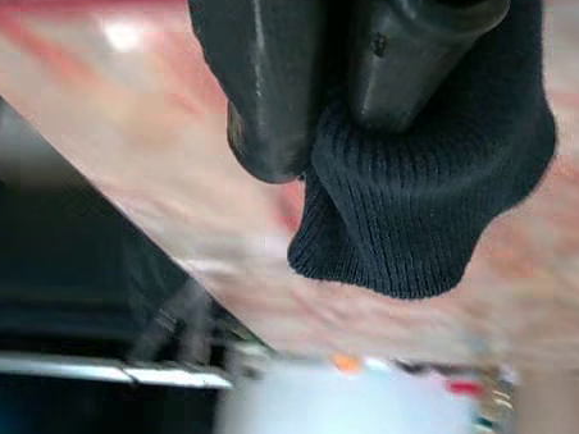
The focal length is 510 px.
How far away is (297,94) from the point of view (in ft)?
0.215

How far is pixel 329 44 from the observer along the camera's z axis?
0.061 metres

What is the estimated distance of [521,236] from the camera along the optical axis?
0.370 metres

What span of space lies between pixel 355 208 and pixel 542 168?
0.041m

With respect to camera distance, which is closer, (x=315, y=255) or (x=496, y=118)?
(x=496, y=118)

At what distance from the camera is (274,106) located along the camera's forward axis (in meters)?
0.068

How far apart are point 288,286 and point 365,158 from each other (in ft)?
1.655

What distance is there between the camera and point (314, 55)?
0.199ft

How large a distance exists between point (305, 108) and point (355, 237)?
0.088ft

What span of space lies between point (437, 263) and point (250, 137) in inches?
1.53

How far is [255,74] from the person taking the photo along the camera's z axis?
63 mm

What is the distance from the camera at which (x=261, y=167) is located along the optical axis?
91 millimetres

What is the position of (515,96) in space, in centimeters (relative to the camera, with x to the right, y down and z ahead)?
(3.1, -1.6, 6.8)

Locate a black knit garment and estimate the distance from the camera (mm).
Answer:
(423, 209), 73 mm

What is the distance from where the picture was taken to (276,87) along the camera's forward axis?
2.53 inches

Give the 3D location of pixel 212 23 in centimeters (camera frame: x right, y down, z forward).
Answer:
(-0.9, -2.3, 6.2)

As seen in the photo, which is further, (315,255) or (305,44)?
(315,255)

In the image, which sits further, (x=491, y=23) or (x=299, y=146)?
(x=299, y=146)
